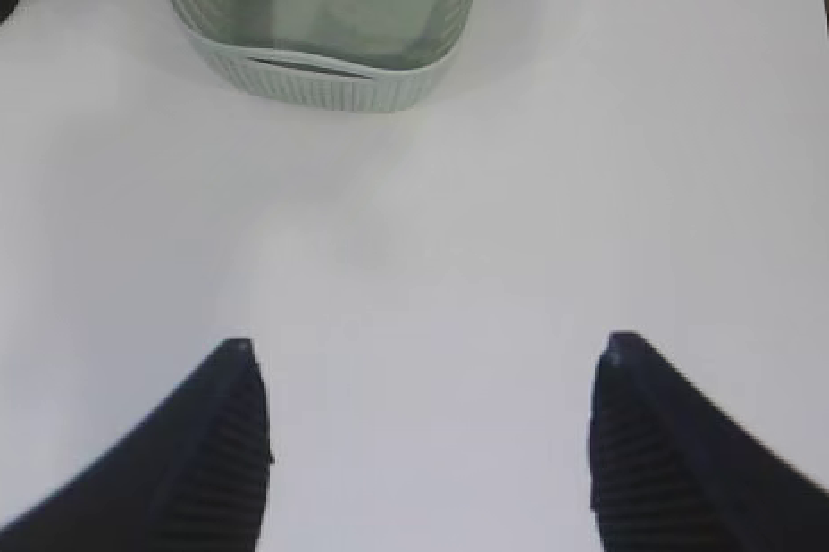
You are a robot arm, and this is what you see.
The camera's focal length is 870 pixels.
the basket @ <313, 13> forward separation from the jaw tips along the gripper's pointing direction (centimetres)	41.3
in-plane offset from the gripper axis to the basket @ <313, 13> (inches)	left 2.3 and down 2.1
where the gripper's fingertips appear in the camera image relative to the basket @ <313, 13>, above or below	below
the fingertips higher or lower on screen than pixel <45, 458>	higher
